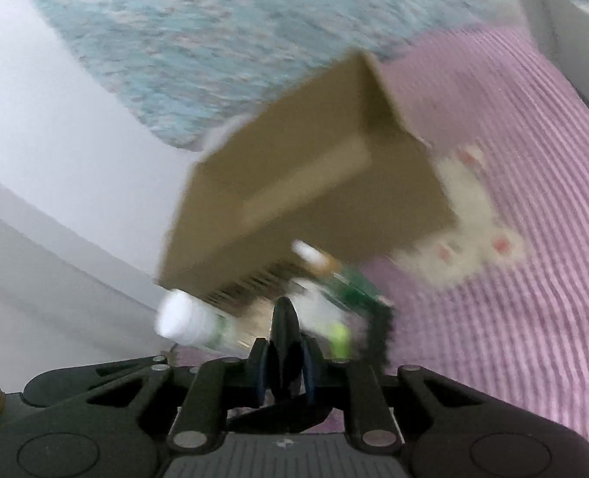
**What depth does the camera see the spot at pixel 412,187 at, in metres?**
It's roughly 0.265 metres from the lens.

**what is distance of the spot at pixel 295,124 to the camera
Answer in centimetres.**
Approximately 45.8 centimetres.

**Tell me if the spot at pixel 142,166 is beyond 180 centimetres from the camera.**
no

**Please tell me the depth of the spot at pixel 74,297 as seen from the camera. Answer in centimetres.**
102.1 centimetres.

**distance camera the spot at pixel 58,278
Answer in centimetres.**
It's roughly 98.3 centimetres from the lens.

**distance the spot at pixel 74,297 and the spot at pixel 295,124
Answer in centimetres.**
Looks like 108.5 centimetres.

